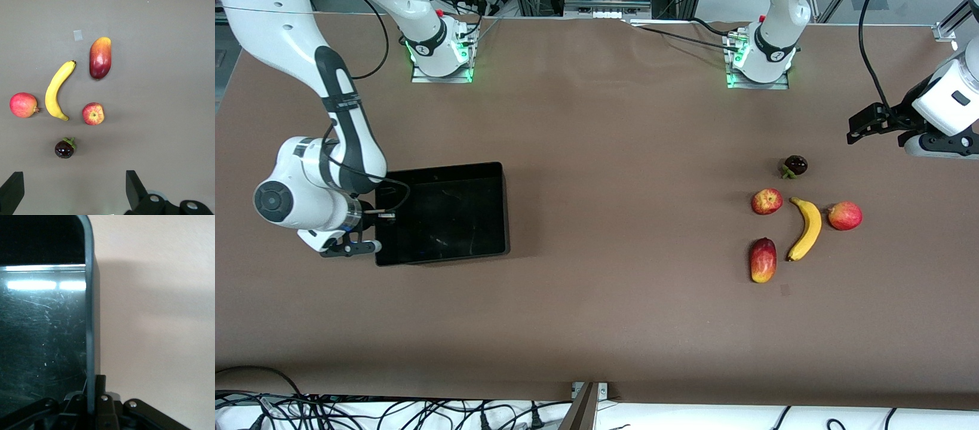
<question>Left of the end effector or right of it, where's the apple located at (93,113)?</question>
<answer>Right</answer>
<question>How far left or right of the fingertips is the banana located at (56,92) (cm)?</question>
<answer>Left: 8.2 cm</answer>
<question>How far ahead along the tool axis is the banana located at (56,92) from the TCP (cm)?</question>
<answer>37.2 cm</answer>
